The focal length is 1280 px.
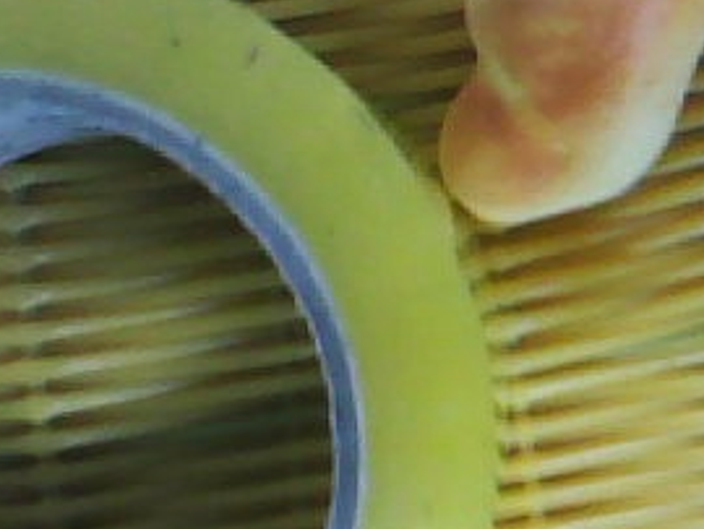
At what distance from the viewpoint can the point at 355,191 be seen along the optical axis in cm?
14.9

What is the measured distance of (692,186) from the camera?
7.32 inches

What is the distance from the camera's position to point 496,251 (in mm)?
188

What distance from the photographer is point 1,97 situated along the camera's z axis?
0.513 ft

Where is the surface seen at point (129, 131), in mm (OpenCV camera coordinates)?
(-25, -15, 154)

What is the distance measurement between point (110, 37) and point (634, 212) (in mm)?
79

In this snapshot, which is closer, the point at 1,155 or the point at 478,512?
the point at 478,512

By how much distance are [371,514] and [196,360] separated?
0.055 m

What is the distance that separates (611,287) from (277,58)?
0.065 meters

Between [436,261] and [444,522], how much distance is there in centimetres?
3.0

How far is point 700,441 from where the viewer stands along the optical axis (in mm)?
185

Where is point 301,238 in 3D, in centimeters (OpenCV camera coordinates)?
(-0.6, -0.3, 14.9)

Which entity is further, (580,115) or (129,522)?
(129,522)

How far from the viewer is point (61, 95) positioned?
0.505 feet

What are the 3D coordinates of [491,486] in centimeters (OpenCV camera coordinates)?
(1.6, 2.6, 14.7)

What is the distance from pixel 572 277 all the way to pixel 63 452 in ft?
0.261

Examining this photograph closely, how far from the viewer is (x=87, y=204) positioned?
196 mm

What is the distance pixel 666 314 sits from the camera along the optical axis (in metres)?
0.186

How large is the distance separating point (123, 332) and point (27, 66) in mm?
53

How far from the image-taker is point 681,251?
0.187m
